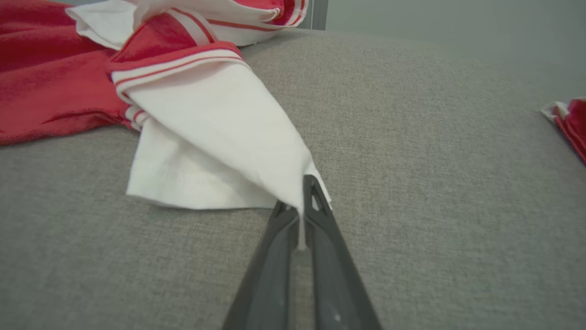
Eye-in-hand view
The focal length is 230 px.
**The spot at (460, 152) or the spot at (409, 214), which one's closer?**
spot at (409, 214)

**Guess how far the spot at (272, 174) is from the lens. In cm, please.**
9.7

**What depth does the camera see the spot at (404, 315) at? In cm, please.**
8.6

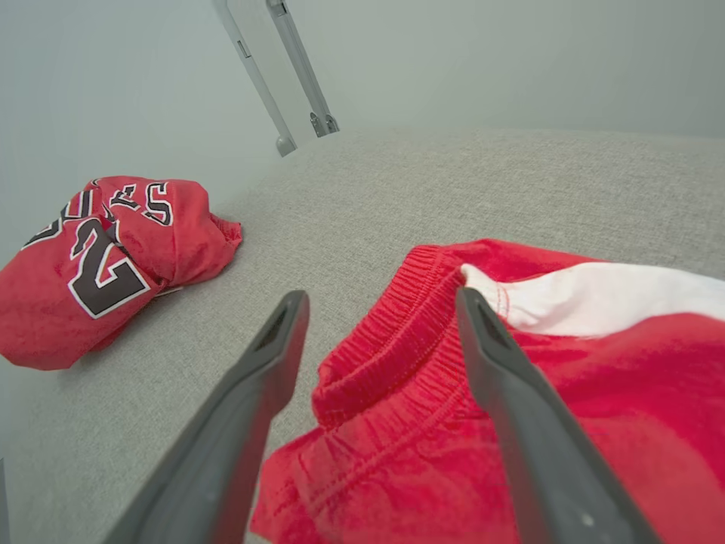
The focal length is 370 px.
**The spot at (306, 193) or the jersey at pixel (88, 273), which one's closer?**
jersey at pixel (88, 273)

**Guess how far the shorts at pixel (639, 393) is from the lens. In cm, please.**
10.9

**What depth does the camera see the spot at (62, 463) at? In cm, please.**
23.6

